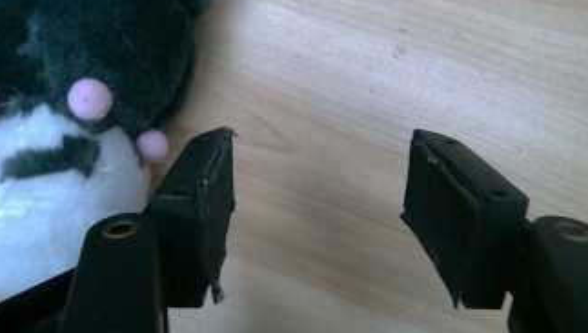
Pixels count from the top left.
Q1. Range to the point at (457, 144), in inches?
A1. 3.7 in

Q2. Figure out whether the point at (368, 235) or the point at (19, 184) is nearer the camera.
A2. The point at (19, 184)

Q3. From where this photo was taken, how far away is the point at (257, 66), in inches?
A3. 5.7 in

